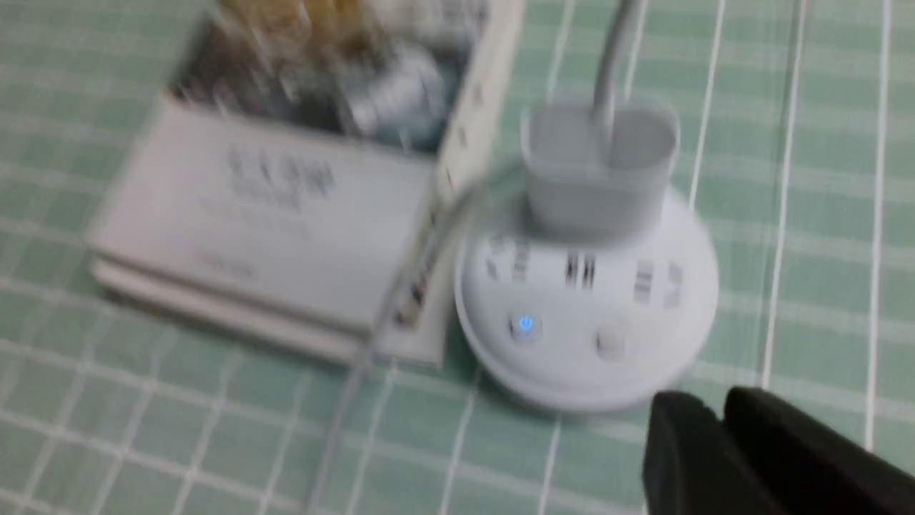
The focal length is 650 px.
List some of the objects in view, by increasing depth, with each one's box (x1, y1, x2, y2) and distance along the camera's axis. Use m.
- white desk lamp: [455, 0, 718, 412]; 0.335 m
- white book: [90, 0, 524, 365]; 0.369 m

